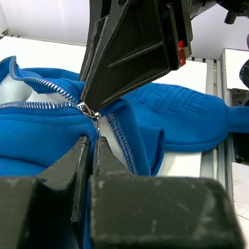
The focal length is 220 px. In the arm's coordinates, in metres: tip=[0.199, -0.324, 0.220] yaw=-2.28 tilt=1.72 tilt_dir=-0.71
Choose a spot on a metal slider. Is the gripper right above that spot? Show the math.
Metal slider: at (88, 112)
Spot straight below the gripper: (93, 141)
Offset right in the picture ≈ -0.003 m
Offset up in the picture ≈ 0.013 m
Picture right, in the arm's axes = (cos(yaw), sin(yaw)) = (cos(-2.28), sin(-2.28)) = (-0.651, -0.759)
Picture up, in the arm's axes = (-sin(yaw), cos(yaw)) = (0.759, -0.651)
Move = offset right * picture right + offset up * picture up = -0.003 * (-0.651, -0.759) + 0.013 * (0.759, -0.651) = (0.012, -0.006) m
Target = tip + move = (0.199, -0.324) + (0.012, -0.006) = (0.211, -0.330) m
Length of the move = sqrt(0.012^2 + (-0.006)^2) = 0.013 m
Lined up (within 0.02 m)? 0.013 < 0.02, so yes
